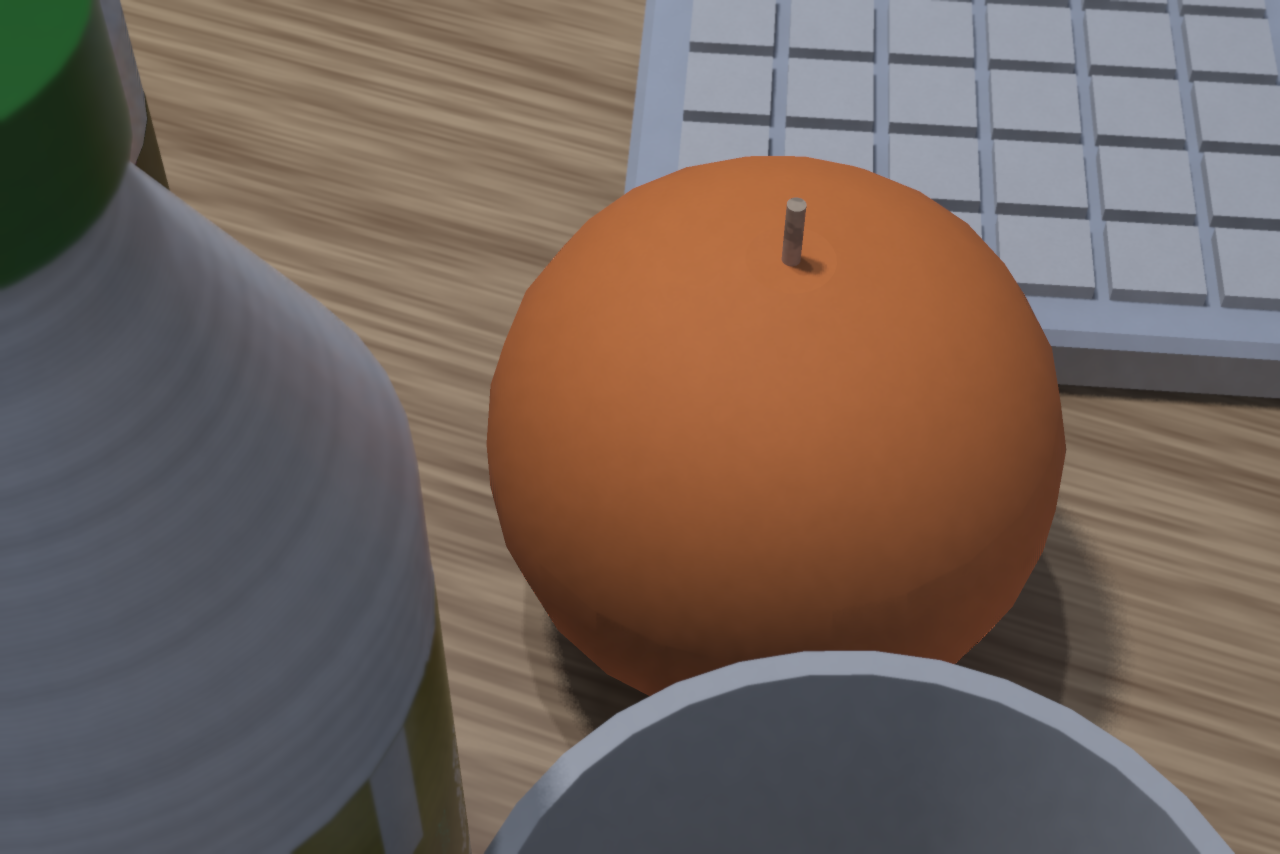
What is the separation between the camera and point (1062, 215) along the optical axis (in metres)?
0.347

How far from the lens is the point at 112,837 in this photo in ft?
0.502

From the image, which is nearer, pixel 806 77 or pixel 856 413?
pixel 856 413

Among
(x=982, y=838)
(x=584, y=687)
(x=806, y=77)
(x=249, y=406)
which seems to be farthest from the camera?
(x=806, y=77)

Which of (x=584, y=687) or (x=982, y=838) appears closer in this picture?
(x=982, y=838)

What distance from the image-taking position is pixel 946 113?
1.180ft

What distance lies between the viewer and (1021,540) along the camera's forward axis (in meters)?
0.262

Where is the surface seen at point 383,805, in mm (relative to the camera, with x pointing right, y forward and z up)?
(-24, 180, -35)

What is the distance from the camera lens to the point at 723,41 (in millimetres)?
371

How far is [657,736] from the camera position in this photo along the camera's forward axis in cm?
20.9

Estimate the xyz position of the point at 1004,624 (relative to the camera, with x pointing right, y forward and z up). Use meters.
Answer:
(0.058, 0.312, -0.032)

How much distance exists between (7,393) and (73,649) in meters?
0.021

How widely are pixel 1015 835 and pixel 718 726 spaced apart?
37 millimetres

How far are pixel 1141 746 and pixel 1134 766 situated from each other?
0.098 m

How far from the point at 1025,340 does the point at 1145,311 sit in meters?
0.078

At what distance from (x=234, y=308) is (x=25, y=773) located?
0.039 meters

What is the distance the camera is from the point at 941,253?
0.860 feet

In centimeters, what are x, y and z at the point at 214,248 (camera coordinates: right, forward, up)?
(-3.4, 15.5, 1.4)

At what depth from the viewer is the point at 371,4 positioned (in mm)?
403

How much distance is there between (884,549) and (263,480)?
114 mm

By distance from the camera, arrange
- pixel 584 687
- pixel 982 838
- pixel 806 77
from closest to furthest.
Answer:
pixel 982 838
pixel 584 687
pixel 806 77

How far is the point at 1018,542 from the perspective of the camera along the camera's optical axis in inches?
10.31

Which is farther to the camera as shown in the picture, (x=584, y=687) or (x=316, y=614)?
(x=584, y=687)
